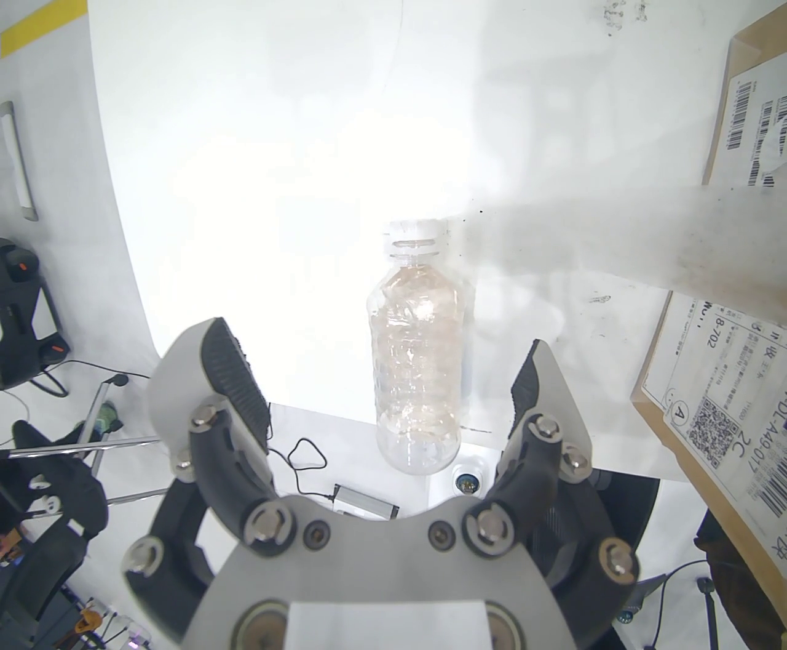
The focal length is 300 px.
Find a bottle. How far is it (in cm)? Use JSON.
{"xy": [416, 308], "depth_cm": 19.2}
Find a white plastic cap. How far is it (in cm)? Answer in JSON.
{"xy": [427, 242], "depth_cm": 17.4}
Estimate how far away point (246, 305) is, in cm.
27.8
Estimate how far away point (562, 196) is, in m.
0.182
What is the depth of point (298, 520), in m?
0.060
